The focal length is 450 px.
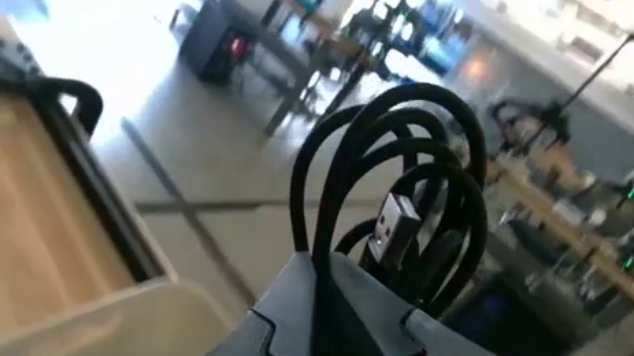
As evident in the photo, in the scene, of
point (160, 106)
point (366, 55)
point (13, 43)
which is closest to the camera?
point (13, 43)

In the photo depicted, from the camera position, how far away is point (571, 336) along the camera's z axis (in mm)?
2052

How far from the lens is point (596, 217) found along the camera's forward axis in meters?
2.360

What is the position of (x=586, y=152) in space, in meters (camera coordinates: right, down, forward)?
(2.095, -0.192, 3.607)

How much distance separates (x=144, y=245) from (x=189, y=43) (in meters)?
3.178

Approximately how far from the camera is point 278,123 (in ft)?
10.597

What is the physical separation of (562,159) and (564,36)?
4.555 feet

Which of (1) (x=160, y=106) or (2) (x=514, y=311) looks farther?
(1) (x=160, y=106)

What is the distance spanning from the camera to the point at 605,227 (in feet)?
7.780

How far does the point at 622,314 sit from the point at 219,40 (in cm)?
285.1

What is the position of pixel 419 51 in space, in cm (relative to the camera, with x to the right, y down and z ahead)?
(84.4, -104.7, 381.4)

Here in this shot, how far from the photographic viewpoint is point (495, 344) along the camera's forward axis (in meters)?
2.185

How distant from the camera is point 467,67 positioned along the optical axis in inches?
157.97

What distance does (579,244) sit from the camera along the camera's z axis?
7.011 ft

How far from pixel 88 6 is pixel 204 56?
85.3cm

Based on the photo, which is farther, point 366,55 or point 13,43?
point 366,55

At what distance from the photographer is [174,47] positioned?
339.7 centimetres

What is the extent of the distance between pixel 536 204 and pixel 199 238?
1.624m

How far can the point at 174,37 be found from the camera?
3.584 metres

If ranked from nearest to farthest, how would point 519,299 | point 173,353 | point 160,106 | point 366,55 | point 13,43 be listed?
point 173,353
point 13,43
point 519,299
point 160,106
point 366,55

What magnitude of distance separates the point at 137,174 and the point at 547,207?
1934mm

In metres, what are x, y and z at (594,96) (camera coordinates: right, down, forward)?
(2.149, -0.626, 3.617)

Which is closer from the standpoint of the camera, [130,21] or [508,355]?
[508,355]
